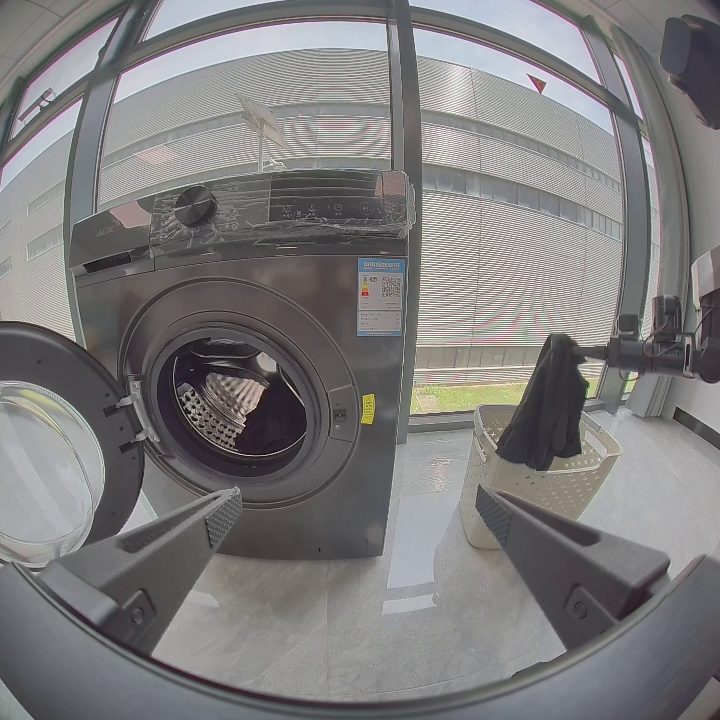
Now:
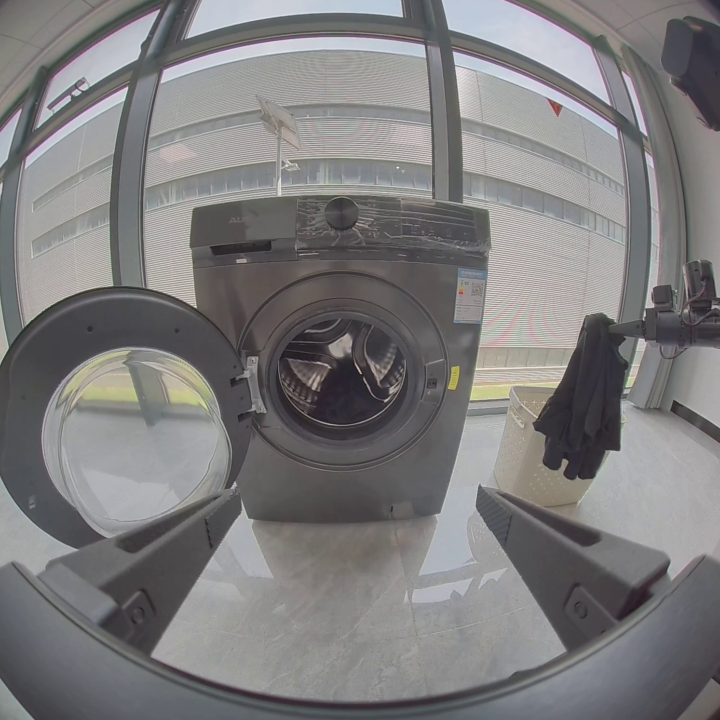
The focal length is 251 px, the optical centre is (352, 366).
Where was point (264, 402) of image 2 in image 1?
[156, 430]
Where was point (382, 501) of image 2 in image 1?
[309, 540]
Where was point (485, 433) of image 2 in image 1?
[458, 450]
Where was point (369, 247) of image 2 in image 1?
[233, 244]
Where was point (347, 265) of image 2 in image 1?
[208, 270]
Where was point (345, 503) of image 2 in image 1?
[265, 540]
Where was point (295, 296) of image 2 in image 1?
[162, 313]
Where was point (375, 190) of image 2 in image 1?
hidden
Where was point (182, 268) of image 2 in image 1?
hidden
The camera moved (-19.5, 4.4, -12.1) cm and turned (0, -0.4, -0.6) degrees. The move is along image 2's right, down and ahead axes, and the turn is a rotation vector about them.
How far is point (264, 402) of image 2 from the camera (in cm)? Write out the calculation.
In image 1: (156, 430)
Lens distortion: too large to triangulate
Depth by eye ≈ 53.5 cm
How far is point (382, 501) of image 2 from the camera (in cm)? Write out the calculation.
In image 1: (309, 540)
Lens distortion: too large to triangulate
Depth by eye ≈ 64.6 cm
